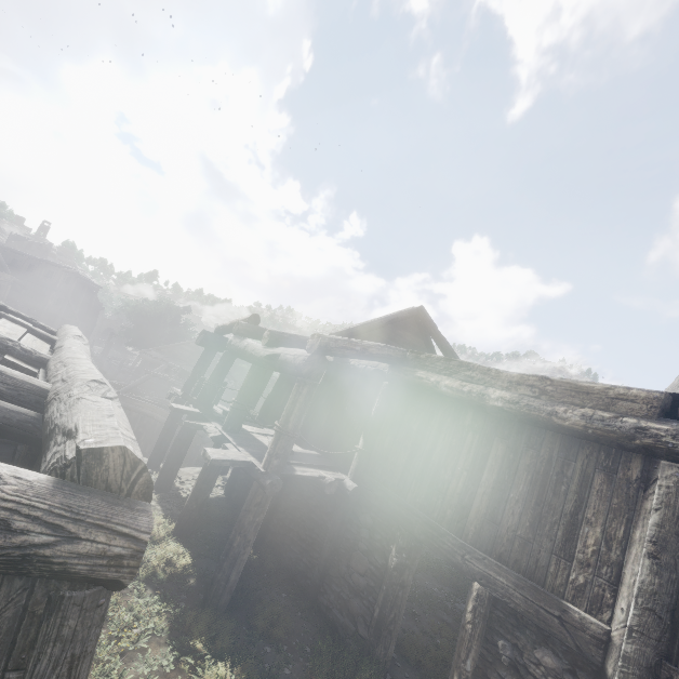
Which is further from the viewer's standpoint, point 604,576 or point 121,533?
point 604,576

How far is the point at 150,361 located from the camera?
4134 cm

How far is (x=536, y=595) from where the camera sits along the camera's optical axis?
4468 millimetres

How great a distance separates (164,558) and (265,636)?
242 centimetres

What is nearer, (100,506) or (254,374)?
(100,506)

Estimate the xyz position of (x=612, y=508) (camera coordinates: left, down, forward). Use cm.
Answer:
(-344, 214, 432)

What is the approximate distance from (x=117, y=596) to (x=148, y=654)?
45.9 inches

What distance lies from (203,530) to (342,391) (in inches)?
186

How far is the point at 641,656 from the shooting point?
141 inches

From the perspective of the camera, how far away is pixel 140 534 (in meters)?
1.87

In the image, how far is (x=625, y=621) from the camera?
378 cm

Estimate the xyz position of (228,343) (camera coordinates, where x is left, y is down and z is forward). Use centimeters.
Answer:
(322, 14, 1007)

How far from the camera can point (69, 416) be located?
238 cm

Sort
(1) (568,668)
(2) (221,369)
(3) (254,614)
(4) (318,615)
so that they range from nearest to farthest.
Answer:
(1) (568,668), (3) (254,614), (4) (318,615), (2) (221,369)

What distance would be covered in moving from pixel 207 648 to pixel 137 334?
182 feet

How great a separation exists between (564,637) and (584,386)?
318cm

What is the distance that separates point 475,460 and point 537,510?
115 cm

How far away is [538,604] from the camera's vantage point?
4413 millimetres

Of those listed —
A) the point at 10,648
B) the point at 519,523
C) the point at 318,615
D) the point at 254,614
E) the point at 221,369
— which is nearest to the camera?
the point at 10,648

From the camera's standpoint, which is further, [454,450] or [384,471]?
[384,471]

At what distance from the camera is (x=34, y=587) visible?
1.62 metres

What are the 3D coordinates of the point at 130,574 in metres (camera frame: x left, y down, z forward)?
(1.11, 1.25, 1.82)

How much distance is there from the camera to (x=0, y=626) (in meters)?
1.55
